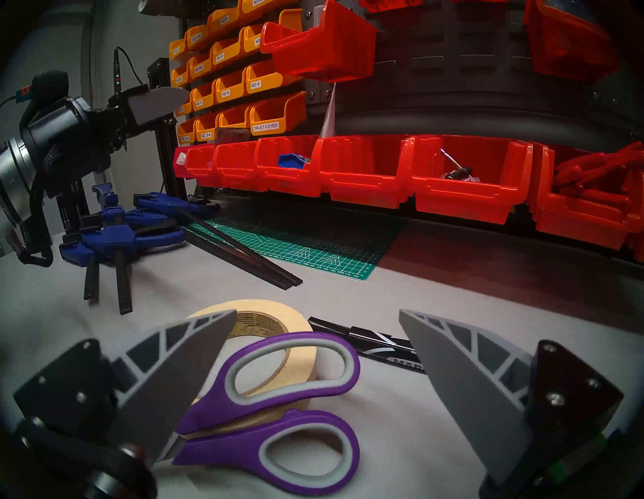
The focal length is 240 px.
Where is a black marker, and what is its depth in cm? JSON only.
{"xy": [381, 347], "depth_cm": 17.0}
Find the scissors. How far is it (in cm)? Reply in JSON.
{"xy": [242, 447], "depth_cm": 9.9}
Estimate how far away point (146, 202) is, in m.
0.464
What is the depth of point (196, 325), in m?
0.085
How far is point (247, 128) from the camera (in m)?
0.451
